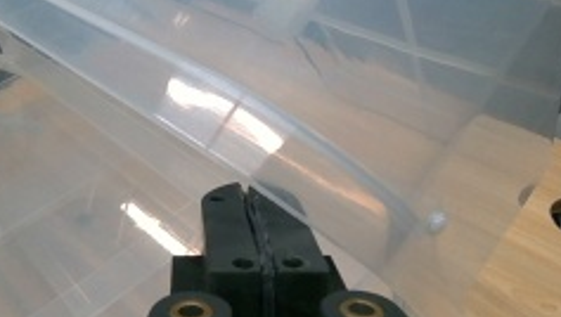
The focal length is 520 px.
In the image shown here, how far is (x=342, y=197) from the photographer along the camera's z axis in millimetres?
90

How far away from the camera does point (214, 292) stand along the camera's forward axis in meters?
0.079

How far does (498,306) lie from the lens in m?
0.369

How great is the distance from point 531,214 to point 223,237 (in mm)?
404

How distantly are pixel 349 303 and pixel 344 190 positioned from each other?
2.3 centimetres

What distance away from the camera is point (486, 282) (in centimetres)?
38.5

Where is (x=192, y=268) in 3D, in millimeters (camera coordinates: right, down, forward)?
(-16, 19, 88)

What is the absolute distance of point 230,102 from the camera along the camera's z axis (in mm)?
92

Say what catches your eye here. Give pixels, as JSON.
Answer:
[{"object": "slanting lid", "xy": [318, 60]}]

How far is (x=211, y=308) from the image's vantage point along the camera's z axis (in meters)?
0.070

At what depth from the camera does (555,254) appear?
1.331 feet

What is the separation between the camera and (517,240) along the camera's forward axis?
0.414 metres

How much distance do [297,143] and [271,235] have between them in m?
0.017

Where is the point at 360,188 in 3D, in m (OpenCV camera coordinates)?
(0.013, 0.005, 0.089)
